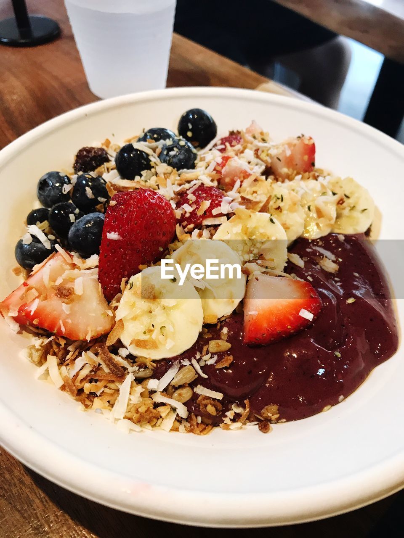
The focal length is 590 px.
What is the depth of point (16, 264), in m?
0.20
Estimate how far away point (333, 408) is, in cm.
18.0
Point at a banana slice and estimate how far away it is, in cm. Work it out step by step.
Location: (159, 316)
Edges: (145, 269), (171, 355)
Size in the image = sqrt((171 - 145)^2 + (355 - 269)^2) = 90 px
Actual size ≈ 2.8 cm
Depth = focal length * actual size / size in the image = 590 * 2.8 / 90 = 18.4 cm
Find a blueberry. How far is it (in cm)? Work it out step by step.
Location: (86, 234)
Edges: (79, 254), (96, 213)
Size in the image = sqrt((96 - 79)^2 + (254 - 213)^2) = 44 px
Actual size ≈ 1.5 cm
Depth = focal length * actual size / size in the image = 590 * 1.5 / 44 = 20.1 cm
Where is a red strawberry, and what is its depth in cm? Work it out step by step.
Location: (134, 236)
Edges: (104, 294), (156, 191)
Size in the image = sqrt((156 - 104)^2 + (294 - 191)^2) = 115 px
Actual size ≈ 3.7 cm
Depth = focal length * actual size / size in the image = 590 * 3.7 / 115 = 19.0 cm
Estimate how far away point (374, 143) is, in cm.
24.5
